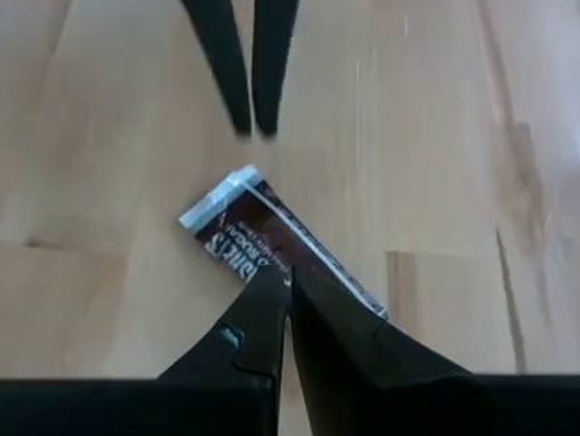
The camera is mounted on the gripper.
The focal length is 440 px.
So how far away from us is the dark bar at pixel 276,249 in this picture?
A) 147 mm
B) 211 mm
A
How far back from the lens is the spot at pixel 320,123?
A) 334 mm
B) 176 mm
B
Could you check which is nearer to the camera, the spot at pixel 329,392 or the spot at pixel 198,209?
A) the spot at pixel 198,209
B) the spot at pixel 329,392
B
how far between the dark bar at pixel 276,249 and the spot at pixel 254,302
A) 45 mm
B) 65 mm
B
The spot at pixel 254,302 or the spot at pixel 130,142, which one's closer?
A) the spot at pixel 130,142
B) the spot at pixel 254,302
B
